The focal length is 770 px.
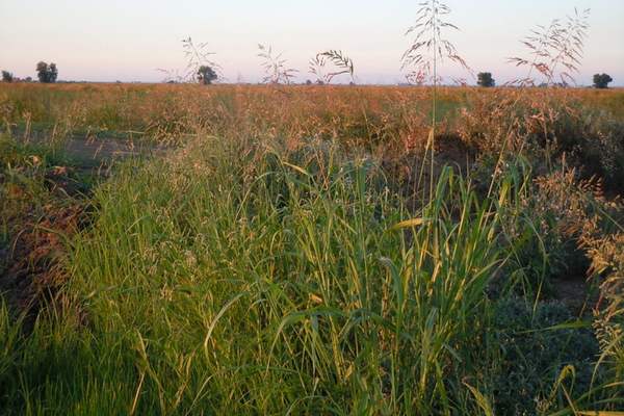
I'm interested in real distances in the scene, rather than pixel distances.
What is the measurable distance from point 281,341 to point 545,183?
7.73 ft

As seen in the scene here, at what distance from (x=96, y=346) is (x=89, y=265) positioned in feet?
2.79

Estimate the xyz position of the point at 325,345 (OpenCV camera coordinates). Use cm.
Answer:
(6, 62, 347)

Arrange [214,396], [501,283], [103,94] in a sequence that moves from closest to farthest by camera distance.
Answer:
[214,396], [501,283], [103,94]

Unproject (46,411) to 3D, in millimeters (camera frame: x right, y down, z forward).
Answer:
(-1341, 1026, 3895)

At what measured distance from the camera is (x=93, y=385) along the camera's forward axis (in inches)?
156

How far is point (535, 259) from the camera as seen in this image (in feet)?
15.9

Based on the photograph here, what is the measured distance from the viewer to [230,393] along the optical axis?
355cm

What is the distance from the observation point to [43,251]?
5.55m

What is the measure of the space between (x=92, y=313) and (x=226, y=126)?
2391 mm

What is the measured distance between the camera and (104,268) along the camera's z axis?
5008mm

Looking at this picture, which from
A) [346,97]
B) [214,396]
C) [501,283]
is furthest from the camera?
[346,97]

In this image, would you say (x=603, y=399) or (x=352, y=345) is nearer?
(x=603, y=399)

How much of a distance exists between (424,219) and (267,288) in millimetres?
776

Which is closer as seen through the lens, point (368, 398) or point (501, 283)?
point (368, 398)

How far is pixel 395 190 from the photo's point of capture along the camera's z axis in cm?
628

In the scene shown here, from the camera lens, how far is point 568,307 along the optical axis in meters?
4.43

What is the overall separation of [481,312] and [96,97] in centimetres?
1615

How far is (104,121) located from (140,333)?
33.7ft

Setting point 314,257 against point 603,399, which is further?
point 314,257

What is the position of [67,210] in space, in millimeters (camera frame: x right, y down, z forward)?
(-1926, 20, 6066)

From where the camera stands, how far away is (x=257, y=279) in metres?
3.52

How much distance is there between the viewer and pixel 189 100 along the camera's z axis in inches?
276
